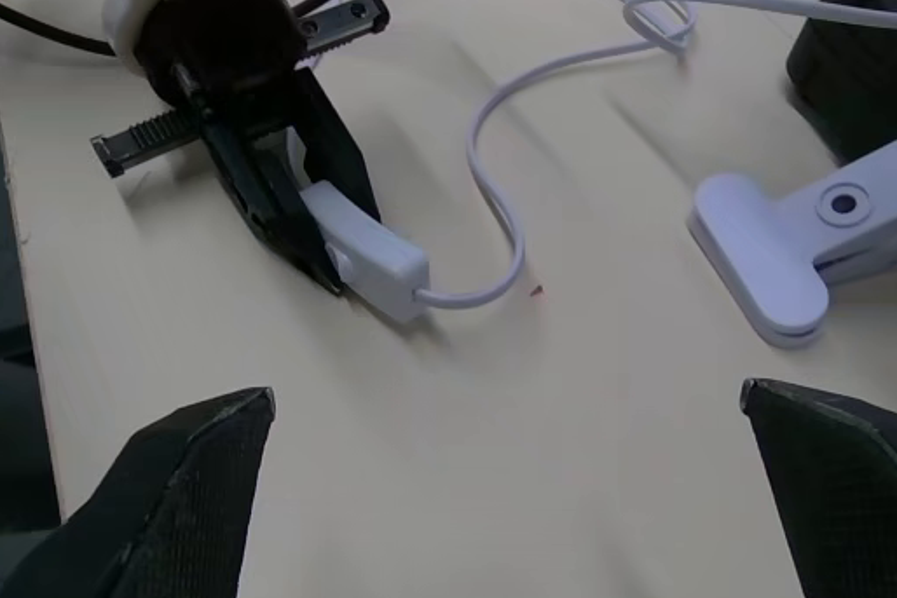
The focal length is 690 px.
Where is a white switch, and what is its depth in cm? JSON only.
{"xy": [372, 258], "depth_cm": 21.8}
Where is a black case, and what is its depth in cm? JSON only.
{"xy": [892, 81], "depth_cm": 27.9}
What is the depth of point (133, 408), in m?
0.21
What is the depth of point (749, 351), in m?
0.25
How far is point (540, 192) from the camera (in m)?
0.28
